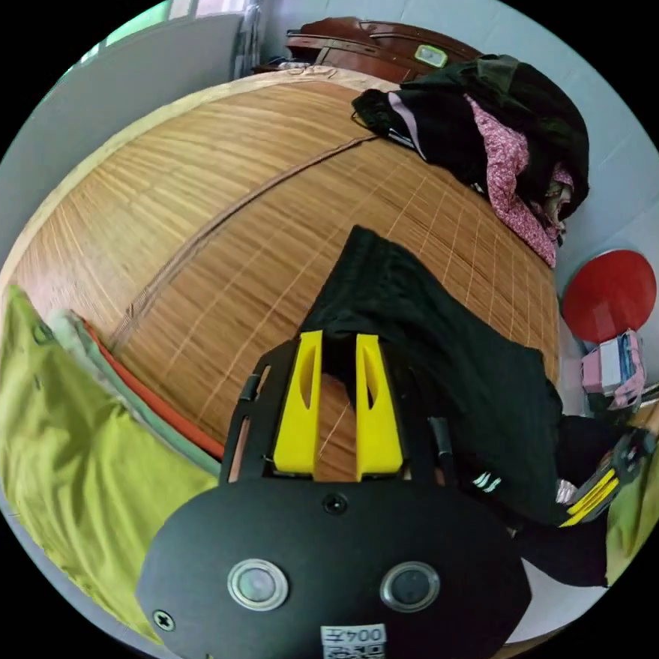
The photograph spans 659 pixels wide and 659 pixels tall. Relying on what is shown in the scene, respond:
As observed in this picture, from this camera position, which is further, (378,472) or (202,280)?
(202,280)

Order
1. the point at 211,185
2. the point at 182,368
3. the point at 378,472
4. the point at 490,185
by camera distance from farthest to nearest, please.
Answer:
the point at 490,185, the point at 211,185, the point at 182,368, the point at 378,472

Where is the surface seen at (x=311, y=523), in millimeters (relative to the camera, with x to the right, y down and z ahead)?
(-5, 49, 39)

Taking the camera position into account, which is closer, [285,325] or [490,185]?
[285,325]

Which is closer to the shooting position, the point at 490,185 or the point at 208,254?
the point at 208,254

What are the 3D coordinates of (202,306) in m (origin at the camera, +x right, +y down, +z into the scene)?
(-0.174, -0.033, 0.258)

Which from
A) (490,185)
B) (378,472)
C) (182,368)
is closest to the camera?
(378,472)

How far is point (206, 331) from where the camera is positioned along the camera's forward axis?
250 mm

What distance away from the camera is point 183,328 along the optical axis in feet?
0.803

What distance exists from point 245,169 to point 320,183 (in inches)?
6.42

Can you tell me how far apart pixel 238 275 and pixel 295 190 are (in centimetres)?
20.7

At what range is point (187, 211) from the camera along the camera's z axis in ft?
0.969

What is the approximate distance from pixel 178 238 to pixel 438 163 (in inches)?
30.80

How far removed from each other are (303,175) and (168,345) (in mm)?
392

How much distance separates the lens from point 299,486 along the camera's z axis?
48mm

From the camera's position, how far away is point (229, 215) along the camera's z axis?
1.009 feet

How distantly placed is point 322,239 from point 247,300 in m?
0.153

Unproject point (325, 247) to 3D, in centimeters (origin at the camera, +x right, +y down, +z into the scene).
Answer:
(-0.6, -12.9, 32.1)

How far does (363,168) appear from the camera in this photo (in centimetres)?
41.4

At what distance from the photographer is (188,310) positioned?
0.252 meters

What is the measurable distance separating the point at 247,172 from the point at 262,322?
331mm

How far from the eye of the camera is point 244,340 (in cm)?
25.7

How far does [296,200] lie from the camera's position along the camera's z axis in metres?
0.341
